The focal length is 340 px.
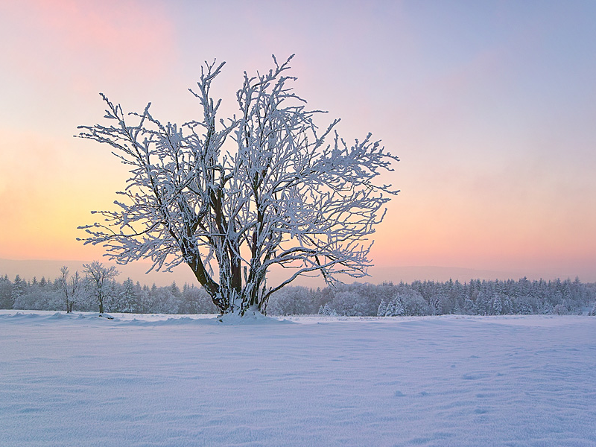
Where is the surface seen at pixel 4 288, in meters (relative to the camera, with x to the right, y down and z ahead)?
(-48.40, 10.70, 57.14)

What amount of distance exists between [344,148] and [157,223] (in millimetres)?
5053

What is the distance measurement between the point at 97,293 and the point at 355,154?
32807 millimetres

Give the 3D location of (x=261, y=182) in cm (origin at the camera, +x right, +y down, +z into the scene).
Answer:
(-95, -107, 888)

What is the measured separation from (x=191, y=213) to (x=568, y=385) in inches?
323

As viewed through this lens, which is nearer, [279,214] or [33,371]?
[33,371]

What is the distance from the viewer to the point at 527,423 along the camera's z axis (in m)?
2.10

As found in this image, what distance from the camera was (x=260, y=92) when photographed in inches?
354

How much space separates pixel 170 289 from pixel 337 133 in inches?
2975

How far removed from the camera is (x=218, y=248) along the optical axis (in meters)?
8.76

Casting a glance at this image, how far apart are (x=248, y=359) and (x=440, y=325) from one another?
17.3 feet

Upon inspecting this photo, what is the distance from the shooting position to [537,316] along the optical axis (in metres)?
11.9

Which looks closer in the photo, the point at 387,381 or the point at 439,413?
the point at 439,413

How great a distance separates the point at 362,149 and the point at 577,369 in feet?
20.3

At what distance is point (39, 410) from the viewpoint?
6.87ft

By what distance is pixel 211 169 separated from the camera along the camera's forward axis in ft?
30.2

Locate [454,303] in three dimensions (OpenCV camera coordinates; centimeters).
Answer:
(3575, 1830, 7865)

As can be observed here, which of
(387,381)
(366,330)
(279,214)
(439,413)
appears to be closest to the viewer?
(439,413)

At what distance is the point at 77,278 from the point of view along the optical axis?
36892 millimetres

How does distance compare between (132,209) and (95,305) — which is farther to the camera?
(95,305)

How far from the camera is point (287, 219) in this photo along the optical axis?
334 inches

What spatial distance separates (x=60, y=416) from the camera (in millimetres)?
2018

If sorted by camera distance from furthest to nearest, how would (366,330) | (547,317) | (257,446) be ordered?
(547,317) → (366,330) → (257,446)
